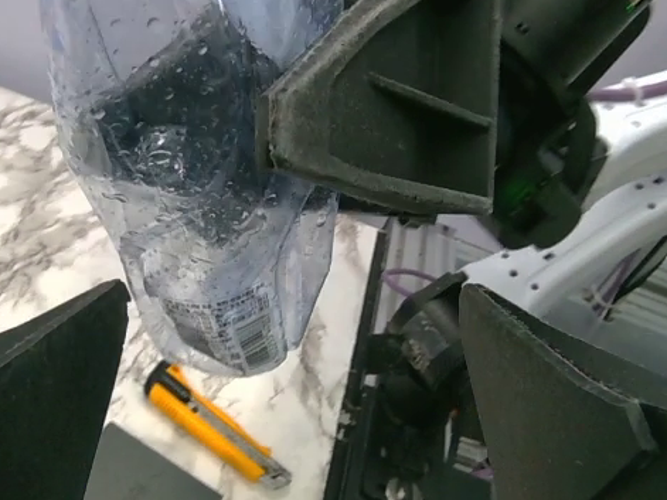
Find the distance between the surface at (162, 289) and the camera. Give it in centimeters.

12.3 cm.

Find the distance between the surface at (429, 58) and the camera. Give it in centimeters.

14.6 cm.

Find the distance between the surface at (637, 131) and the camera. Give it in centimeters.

33.1 cm.

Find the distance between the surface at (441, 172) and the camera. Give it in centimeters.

14.8 cm.

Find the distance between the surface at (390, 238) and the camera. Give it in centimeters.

71.8 cm.

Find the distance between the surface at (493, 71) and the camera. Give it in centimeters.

14.5 cm.

